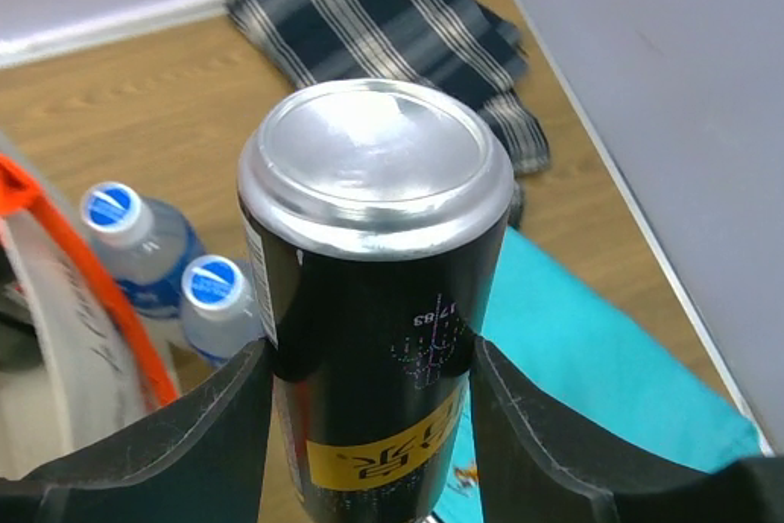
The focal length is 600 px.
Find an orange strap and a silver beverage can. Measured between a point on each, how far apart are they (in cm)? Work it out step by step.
Orange strap: pixel (8, 190), depth ≈ 26.8 cm
Silver beverage can: pixel (377, 183), depth ≈ 10.9 cm
Gap in the image plane ≈ 17.4 cm
Depth gap = 26.8 - 10.9 = 15.9 cm
Distance = sqrt(gap in the image plane^2 + depth gap^2) = sqrt(17.4^2 + 15.9^2) = 23.6 cm
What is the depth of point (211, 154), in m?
0.57
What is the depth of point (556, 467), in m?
0.07
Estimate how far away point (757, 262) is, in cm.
49.9
